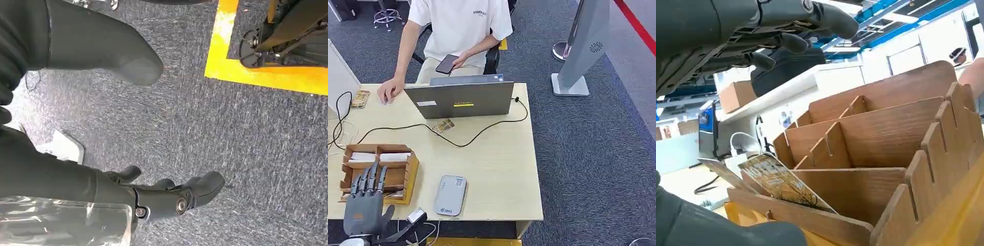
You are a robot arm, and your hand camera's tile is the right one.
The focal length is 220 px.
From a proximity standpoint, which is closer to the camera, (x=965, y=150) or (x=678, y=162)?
(x=965, y=150)

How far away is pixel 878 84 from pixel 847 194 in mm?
136

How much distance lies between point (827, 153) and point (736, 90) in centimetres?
87.0

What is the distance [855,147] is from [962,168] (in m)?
0.093

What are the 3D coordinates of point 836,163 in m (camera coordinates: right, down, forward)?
(0.015, 0.039, 0.217)

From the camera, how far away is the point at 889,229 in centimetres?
9.5

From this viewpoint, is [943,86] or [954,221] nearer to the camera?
[954,221]

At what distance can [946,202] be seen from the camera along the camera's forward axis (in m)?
0.131

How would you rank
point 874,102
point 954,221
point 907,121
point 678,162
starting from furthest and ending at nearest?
point 678,162 → point 874,102 → point 907,121 → point 954,221

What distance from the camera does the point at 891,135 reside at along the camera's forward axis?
19.3 centimetres

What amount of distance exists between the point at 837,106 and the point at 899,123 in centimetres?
11.5

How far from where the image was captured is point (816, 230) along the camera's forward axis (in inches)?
4.96

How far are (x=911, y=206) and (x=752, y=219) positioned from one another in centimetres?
14.7

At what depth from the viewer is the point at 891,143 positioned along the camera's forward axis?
19.5 cm

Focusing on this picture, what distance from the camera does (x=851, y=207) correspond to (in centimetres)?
14.9

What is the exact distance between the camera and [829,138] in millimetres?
216

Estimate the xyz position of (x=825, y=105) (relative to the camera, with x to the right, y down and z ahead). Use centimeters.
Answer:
(0.7, -2.4, 30.8)

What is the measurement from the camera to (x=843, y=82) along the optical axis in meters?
0.636

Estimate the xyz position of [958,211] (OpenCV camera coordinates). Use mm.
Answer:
(84, 54, 139)

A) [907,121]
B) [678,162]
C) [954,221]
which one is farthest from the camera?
[678,162]

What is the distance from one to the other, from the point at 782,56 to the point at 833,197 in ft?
2.034

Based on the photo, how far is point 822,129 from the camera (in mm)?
247
